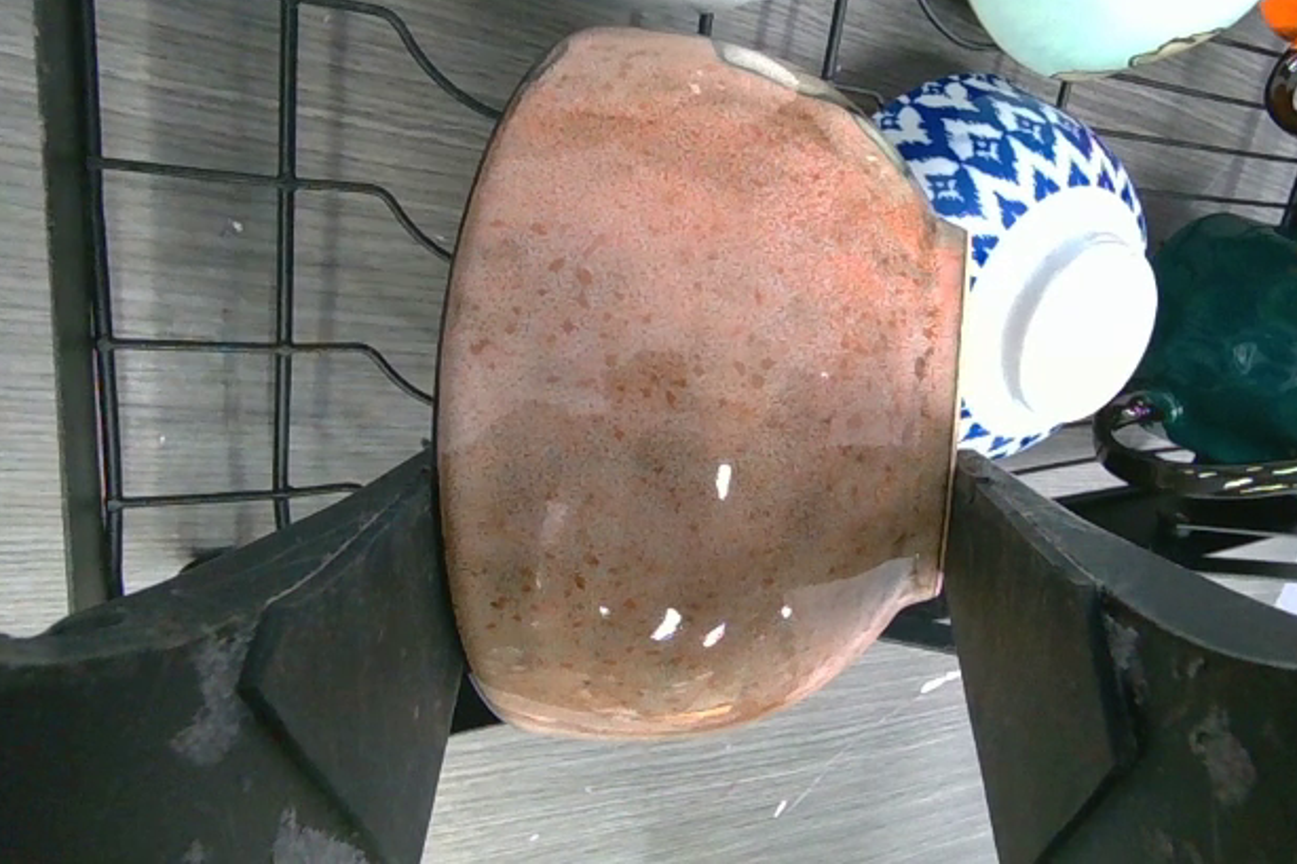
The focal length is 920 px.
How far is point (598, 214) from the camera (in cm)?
11.3
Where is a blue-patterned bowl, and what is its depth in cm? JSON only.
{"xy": [1019, 176], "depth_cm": 22.6}
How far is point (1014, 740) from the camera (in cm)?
9.5
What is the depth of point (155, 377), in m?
0.204
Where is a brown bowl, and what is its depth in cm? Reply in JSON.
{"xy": [702, 345], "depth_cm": 11.3}
